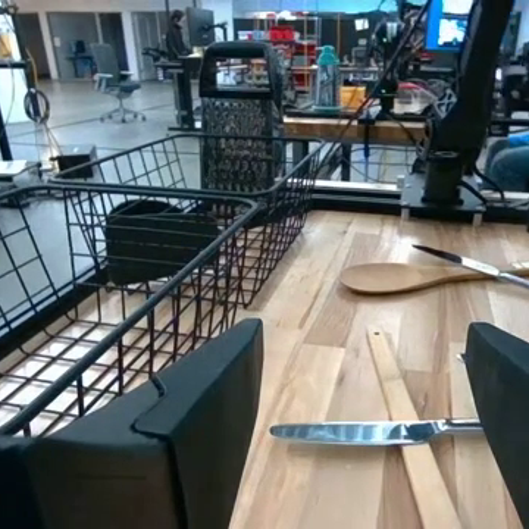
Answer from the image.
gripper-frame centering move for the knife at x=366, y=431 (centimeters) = right: 1.7; down: 15.2
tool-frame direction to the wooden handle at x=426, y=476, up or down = down
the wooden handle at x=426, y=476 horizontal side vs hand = right
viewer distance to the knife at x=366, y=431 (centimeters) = 31.4
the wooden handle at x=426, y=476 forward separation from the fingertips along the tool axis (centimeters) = 12.8
